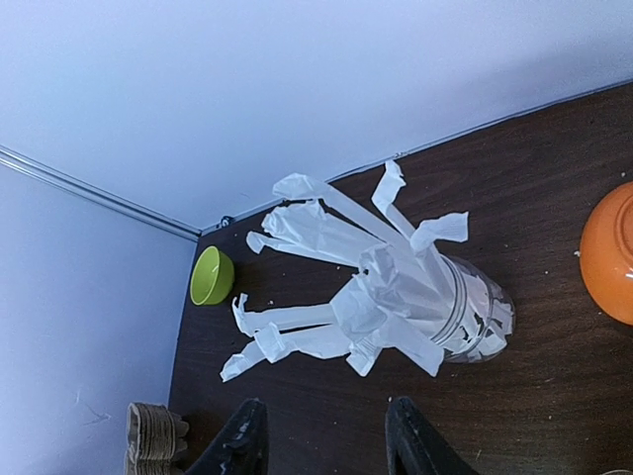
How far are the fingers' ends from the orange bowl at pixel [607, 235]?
22.4 cm
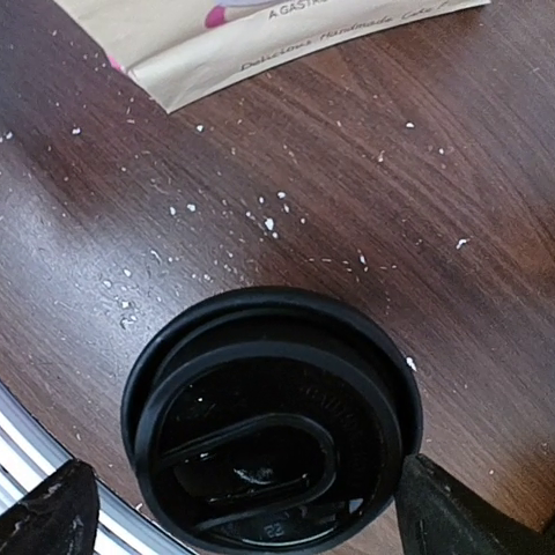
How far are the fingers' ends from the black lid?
2.2 cm
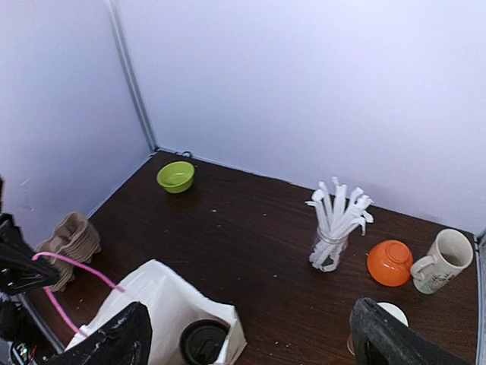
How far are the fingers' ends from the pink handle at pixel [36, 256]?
25.1 cm
